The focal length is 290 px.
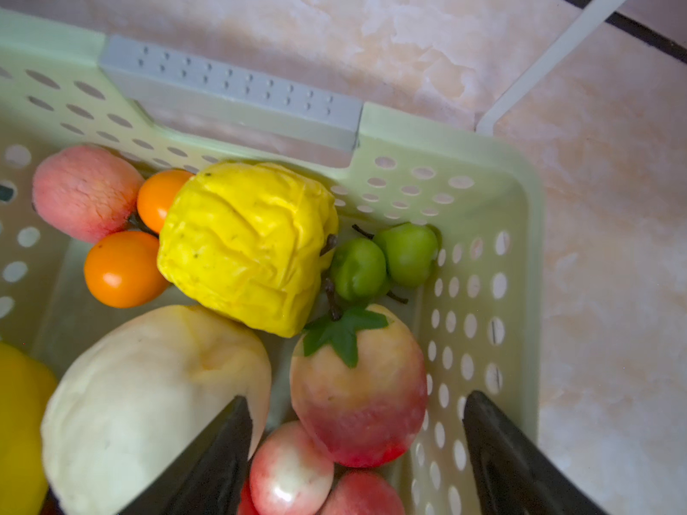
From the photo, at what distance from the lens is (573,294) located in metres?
0.18

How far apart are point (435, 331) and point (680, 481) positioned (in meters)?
0.18

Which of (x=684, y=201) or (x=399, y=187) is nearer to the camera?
(x=399, y=187)

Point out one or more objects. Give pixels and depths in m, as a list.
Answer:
- leaf-topped peach (358, 374): 0.112 m
- pale-green basket (447, 138): 0.093 m

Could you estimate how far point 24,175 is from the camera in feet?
0.41

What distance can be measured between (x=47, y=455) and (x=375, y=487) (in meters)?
0.12

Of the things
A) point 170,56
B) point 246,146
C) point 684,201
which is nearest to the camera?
point 170,56

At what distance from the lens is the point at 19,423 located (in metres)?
0.11

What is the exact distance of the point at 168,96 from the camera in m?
0.09

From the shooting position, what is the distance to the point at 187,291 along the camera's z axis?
114 mm

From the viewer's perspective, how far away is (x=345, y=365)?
0.370 ft

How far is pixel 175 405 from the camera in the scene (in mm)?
96

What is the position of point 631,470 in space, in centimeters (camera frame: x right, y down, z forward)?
(17.0, 11.7, 16.8)

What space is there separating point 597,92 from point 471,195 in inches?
7.24

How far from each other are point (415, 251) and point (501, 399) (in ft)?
0.23

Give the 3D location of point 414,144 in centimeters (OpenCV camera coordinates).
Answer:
(2.3, -3.5, 9.2)

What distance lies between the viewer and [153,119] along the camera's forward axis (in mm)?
116

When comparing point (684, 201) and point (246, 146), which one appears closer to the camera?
point (246, 146)
